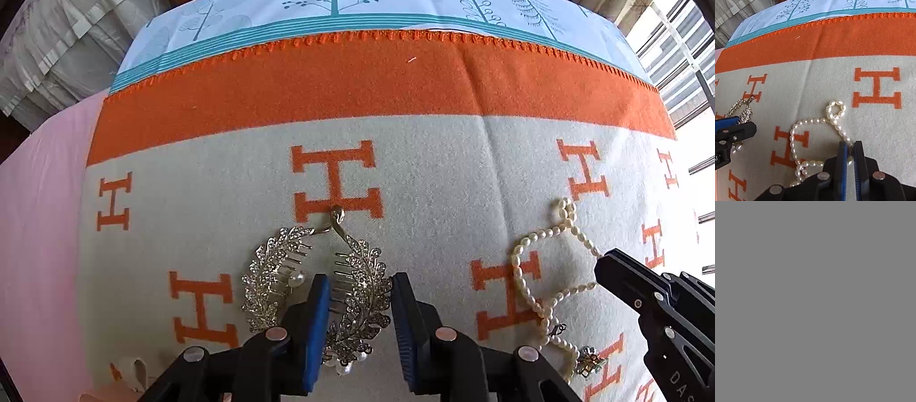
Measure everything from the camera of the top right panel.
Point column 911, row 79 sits 123 mm from the camera.
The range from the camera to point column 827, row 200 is 64 mm.
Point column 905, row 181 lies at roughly 94 mm from the camera.
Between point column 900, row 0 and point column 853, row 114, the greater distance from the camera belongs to point column 900, row 0.
